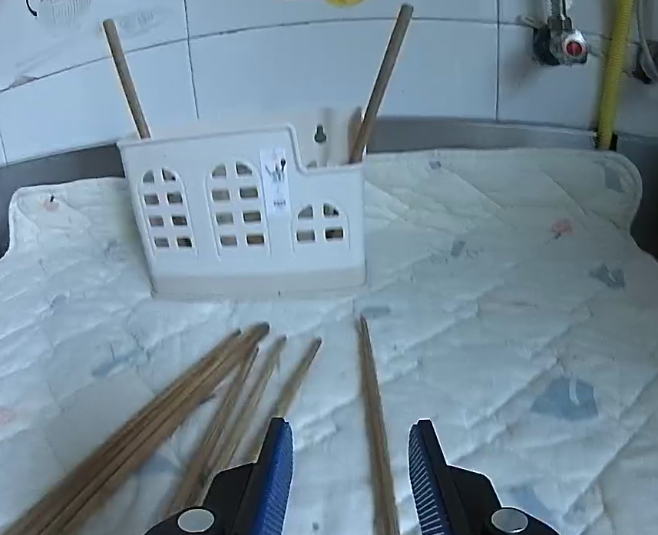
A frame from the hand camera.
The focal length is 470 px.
1. Which has the larger depth value, the single chopstick at (382, 469) or the spot at pixel (157, 325)?
spot at pixel (157, 325)
2. In terms of distance from the camera, by what margin does the spot at pixel (167, 81) exceed the spot at pixel (12, 438)? Give it in millimeters. Just the number.
245
3. How far is the quilted mat at (540, 314) from where the picture was taken? Give it in millimeters. Just the number.
339
4. Is the spot at pixel (226, 72) or is the spot at pixel (126, 447) the farther one from the camera?
spot at pixel (226, 72)
5. What distance separates the white utensil holder at (248, 222) from the camera? Give it in millimeters. Just the number.
361
6. What's the depth to the spot at pixel (242, 173)? Give it in millimeters. Just the number.
341
